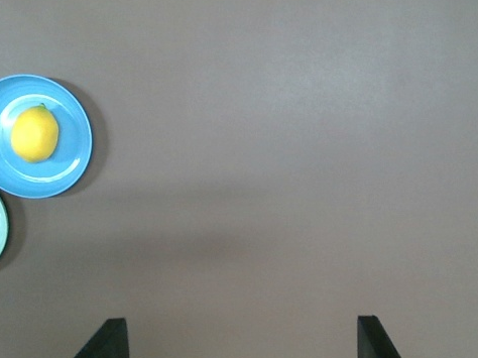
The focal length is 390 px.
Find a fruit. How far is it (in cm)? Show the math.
Pixel: (34, 133)
Edges: (16, 154), (53, 116)
Apparent size = √((53 − 16)² + (154 − 116)²) = 53 px
Real size ≈ 8.1 cm
Depth = focal length × real size / apparent size = 390 × 8.1 / 53 = 59.6 cm
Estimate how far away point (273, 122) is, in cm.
64.6
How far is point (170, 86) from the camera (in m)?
0.64
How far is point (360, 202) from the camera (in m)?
0.67
